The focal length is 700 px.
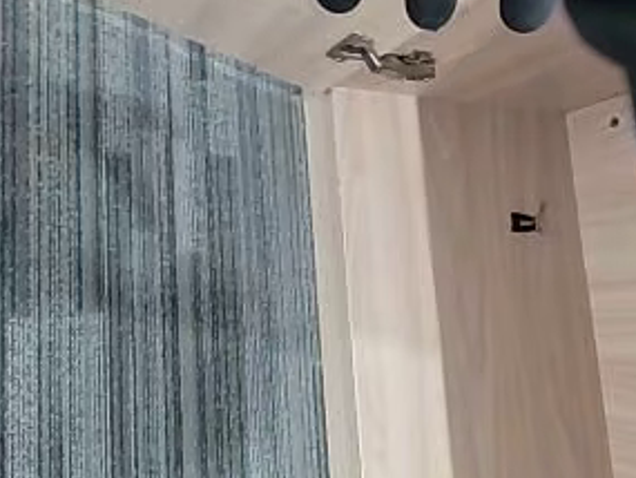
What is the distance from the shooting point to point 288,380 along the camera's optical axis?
70.7 cm

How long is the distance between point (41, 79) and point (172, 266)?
7.89 inches

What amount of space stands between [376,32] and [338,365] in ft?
1.039

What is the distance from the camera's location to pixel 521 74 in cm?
64.8

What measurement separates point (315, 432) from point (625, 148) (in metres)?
0.452

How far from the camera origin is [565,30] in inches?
21.17

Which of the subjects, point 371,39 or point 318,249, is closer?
point 371,39

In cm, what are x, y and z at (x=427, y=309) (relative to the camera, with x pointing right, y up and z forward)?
(11.2, -7.1, 70.4)

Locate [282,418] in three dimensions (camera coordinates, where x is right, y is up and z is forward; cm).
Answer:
(-3.3, -17.6, 70.1)

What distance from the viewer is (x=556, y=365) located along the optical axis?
30.51 inches

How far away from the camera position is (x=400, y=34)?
1.862 ft

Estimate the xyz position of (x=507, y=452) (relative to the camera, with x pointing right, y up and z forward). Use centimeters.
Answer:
(20.0, -22.3, 72.9)

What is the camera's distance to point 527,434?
0.743 meters

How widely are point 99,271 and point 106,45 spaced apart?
0.681 ft

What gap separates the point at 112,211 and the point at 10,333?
13.0cm

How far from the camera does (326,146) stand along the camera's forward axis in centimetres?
69.1

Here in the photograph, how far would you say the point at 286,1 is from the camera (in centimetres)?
55.3

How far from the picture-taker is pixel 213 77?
70.3 cm

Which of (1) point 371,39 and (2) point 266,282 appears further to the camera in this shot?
(2) point 266,282

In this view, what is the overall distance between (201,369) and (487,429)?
0.976 feet

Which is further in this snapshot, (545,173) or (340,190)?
(545,173)
